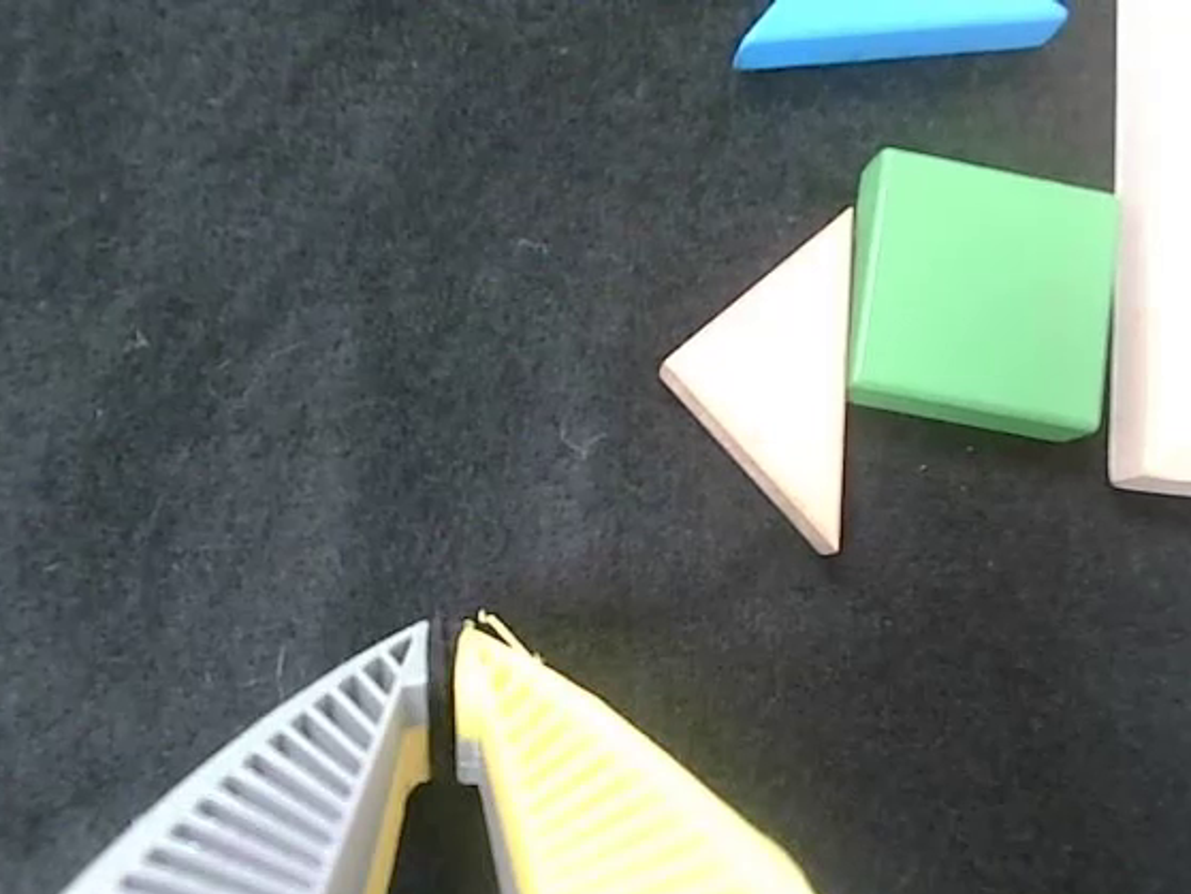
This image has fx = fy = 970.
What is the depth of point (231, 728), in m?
0.136
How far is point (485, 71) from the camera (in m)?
0.143
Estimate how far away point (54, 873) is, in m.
0.134
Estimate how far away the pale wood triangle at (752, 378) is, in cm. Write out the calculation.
Physical span ≈ 2.6 cm
Edges: (660, 374), (843, 382)
Span in the image = √((843 − 660)² + (382 − 374)²) = 183 px
Depth = focal length × physical span ÷ span in the image = 970 × 2.6 ÷ 183 = 13.8 cm
